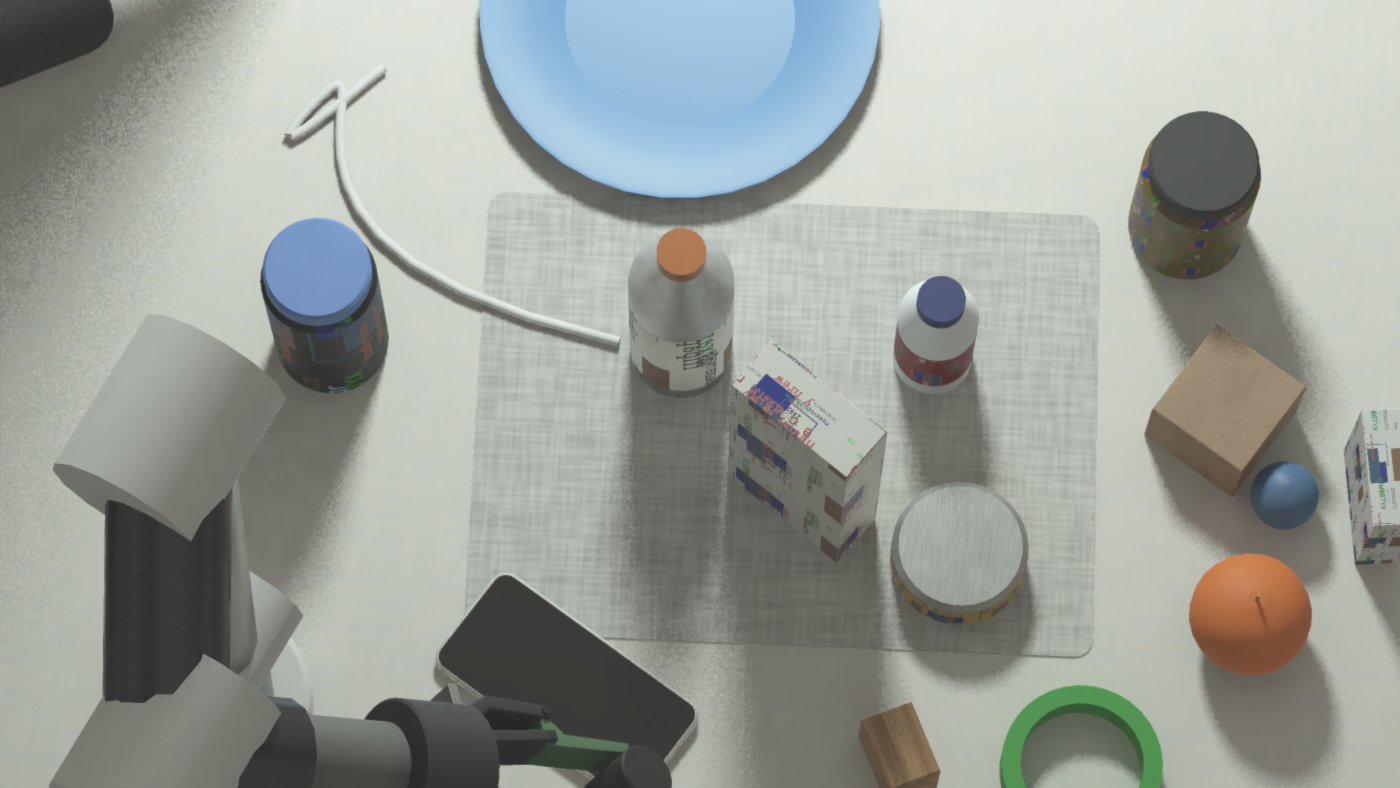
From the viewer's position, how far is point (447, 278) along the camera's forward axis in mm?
2983

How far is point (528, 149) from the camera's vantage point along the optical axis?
3.018 metres

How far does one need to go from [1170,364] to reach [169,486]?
0.894 m

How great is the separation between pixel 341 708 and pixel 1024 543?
436mm

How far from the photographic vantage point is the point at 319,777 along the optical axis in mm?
2360

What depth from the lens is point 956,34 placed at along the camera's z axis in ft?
9.986

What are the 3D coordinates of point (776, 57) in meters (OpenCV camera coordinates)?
(0.050, -0.218, 3.033)

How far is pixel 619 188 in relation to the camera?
2.990 metres

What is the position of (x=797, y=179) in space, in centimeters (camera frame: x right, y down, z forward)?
(6.3, -13.8, 301.2)

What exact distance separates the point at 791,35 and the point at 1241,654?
0.509 meters

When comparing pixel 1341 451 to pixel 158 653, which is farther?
pixel 1341 451

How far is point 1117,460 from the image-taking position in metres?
2.954

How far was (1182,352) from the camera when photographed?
2976 mm

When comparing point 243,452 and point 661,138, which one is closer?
point 243,452

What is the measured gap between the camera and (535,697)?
2.895 m

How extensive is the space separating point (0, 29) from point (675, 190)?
452mm

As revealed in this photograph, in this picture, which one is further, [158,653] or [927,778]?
[927,778]
